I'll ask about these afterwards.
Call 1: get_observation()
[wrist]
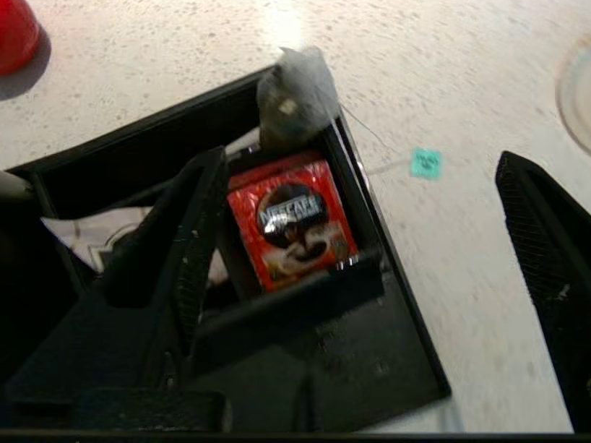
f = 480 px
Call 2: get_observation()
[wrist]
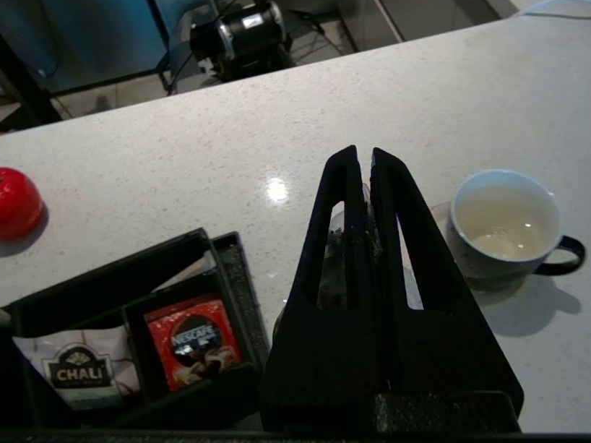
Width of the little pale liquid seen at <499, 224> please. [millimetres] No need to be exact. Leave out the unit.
80

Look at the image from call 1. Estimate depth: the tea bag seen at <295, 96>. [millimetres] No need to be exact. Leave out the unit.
242

